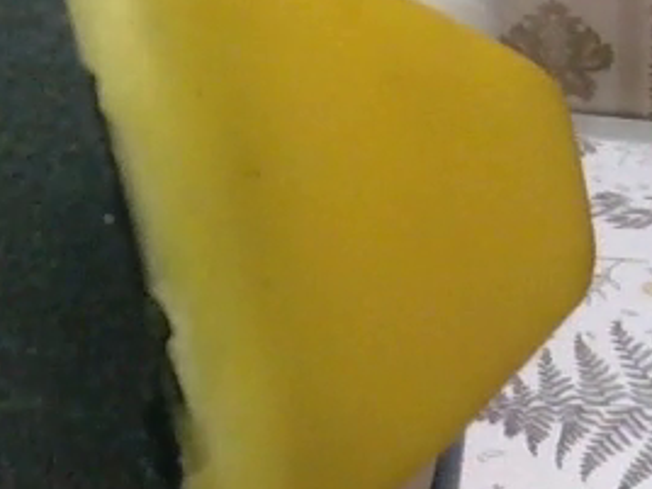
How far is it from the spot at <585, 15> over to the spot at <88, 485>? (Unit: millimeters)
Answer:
572 mm
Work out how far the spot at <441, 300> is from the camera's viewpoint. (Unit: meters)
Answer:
0.051 m
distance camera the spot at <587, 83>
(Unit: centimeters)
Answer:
60.2 cm
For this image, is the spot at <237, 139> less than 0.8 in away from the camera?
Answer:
no
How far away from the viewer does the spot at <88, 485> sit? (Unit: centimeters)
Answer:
4.0 cm
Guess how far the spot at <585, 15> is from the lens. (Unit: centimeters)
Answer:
57.2 cm
